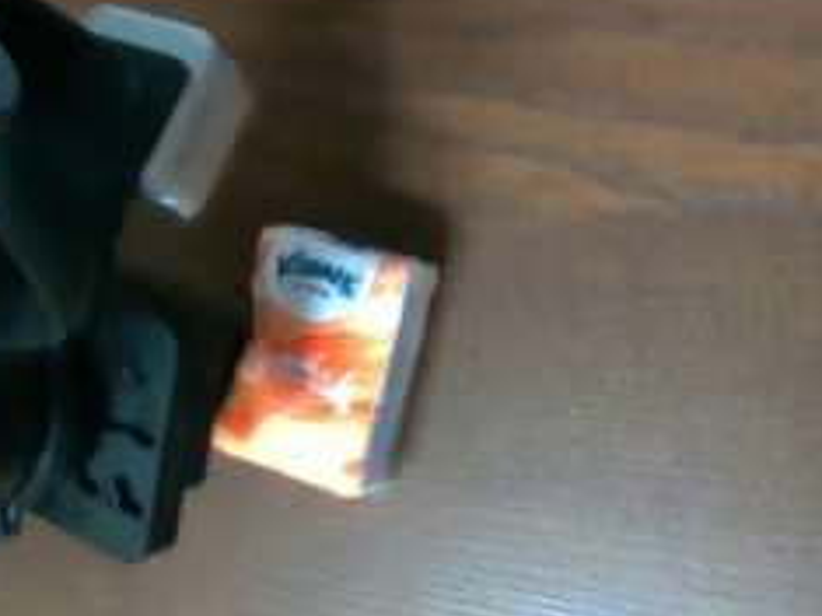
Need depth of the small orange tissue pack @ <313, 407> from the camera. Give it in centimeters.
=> 34.6
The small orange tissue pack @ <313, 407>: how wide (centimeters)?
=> 4.9
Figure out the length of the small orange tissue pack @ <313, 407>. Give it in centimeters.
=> 7.2
